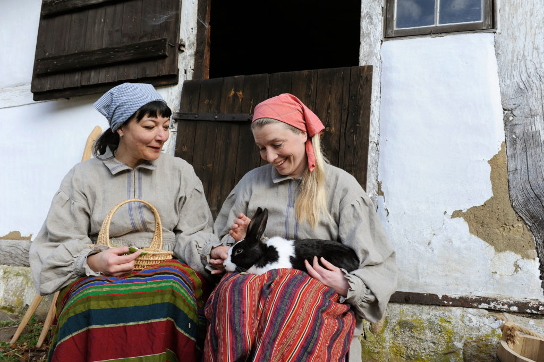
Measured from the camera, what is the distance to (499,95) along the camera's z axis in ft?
9.11

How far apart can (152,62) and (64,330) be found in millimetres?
2540

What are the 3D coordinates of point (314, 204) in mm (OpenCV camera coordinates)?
(241, 132, 2303)

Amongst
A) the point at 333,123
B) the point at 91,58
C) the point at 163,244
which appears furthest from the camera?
the point at 91,58

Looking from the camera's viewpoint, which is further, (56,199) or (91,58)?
(91,58)

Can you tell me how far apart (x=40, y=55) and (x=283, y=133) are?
335cm

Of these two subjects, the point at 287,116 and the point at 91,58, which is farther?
the point at 91,58

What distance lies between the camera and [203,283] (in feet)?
7.93

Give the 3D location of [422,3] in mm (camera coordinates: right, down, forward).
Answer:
(1147, -1351, 3117)

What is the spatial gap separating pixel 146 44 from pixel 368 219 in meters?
2.66

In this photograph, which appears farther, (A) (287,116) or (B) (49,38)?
(B) (49,38)

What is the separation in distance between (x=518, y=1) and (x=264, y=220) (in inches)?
93.9

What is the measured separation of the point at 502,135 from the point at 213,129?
219 centimetres

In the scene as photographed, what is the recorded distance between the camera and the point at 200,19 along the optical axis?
150 inches

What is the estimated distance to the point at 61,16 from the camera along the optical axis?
429 centimetres

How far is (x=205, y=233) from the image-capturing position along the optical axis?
264cm

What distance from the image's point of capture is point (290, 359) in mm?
1665

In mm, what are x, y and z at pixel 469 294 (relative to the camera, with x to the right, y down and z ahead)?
(1290, 740, 2668)

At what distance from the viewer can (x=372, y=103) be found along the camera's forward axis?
306cm

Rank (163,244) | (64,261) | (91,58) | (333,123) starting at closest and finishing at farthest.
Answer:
(64,261)
(163,244)
(333,123)
(91,58)

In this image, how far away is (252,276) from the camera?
191 cm

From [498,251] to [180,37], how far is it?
10.3 ft

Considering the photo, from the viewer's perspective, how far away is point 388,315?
2.82 m
